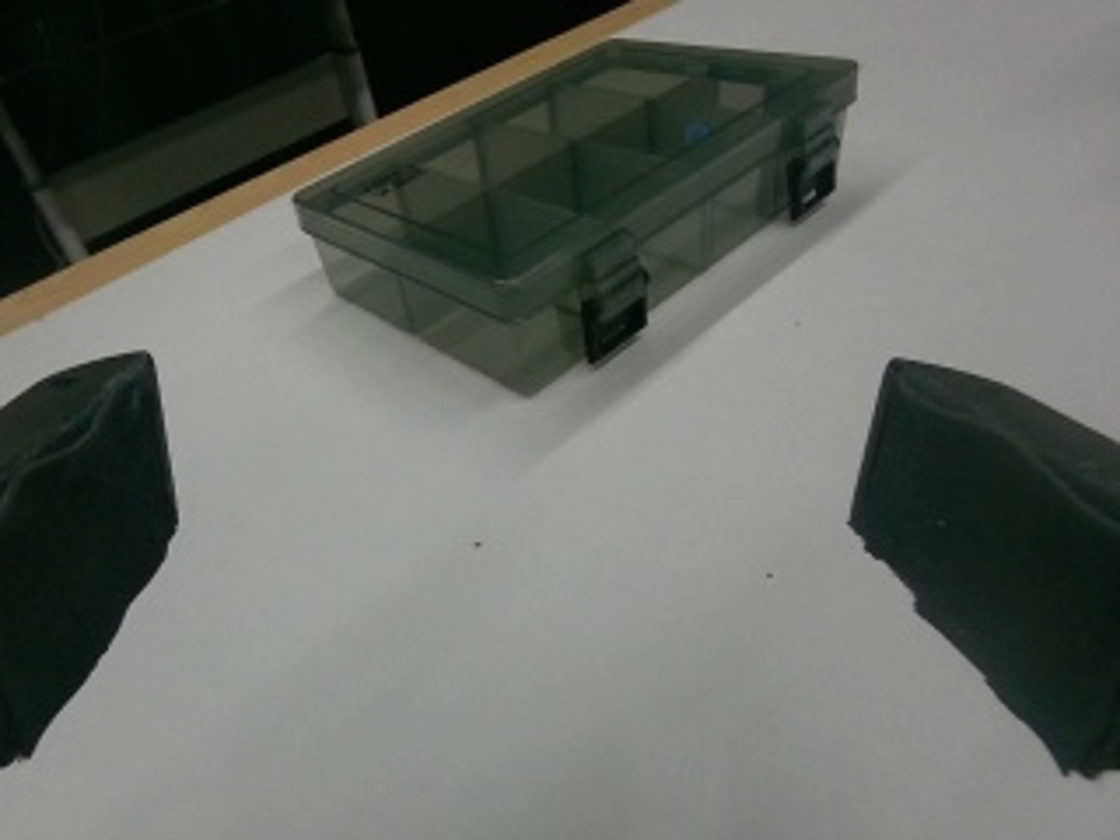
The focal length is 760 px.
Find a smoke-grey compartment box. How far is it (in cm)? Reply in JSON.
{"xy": [474, 253], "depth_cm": 24.7}
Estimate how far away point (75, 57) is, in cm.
160.0
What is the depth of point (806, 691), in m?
0.163
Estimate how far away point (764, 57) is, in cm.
33.0
